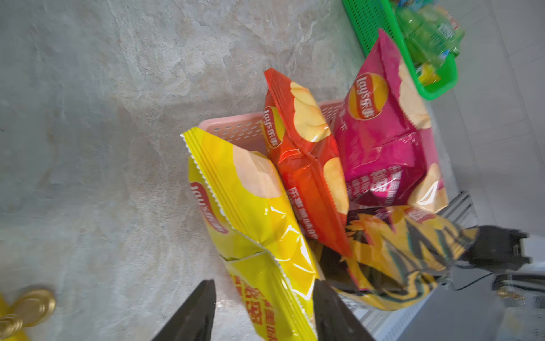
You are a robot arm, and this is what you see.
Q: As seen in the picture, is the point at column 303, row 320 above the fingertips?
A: no
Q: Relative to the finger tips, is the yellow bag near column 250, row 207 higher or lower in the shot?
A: higher
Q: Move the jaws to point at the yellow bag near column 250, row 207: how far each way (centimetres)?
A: 1 cm to the left, 2 cm up
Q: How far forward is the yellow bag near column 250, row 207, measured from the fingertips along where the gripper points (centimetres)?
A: 3 cm
